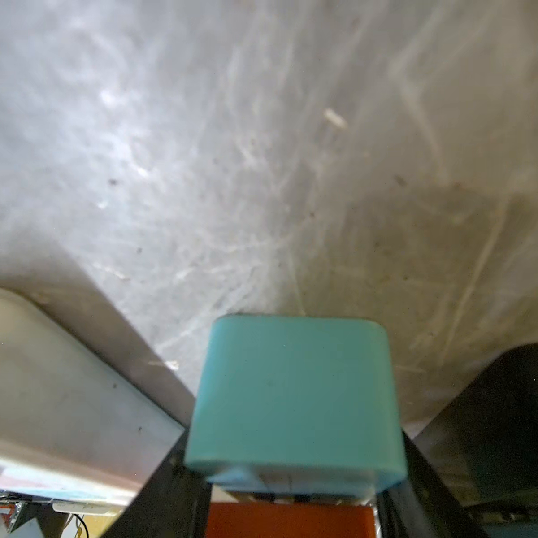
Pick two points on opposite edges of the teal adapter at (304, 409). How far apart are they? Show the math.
Real size ≈ 4.4 cm
Opposite edges: (195, 405), (398, 414)
Apparent size = √((398 - 195)² + (414 - 405)²) = 203 px
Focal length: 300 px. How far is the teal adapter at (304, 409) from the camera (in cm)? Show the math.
Depth = focal length · real size / apparent size = 300 · 4.4 / 203 = 6.5 cm
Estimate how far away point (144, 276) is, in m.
0.064
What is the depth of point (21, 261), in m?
0.061
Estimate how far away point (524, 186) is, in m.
0.045
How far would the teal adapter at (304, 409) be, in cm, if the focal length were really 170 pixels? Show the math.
Depth = focal length · real size / apparent size = 170 · 4.4 / 203 = 3.7 cm
